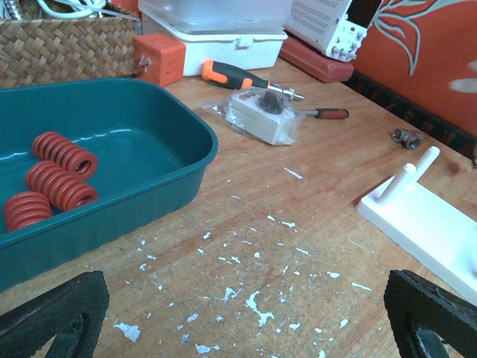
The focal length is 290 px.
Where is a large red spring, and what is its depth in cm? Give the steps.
Position in the image: (50, 145)
Opposite edges: (35, 139), (95, 169)
Span in the image = √((95 − 35)² + (169 − 139)²) = 67 px
Actual span ≈ 5.9 cm
Depth = focal length × actual span ÷ span in the image = 290 × 5.9 ÷ 67 = 25.5 cm
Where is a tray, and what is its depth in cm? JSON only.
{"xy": [153, 147], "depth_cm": 33.6}
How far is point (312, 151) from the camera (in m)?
0.425
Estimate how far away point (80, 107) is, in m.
0.298
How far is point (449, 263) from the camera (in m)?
0.296
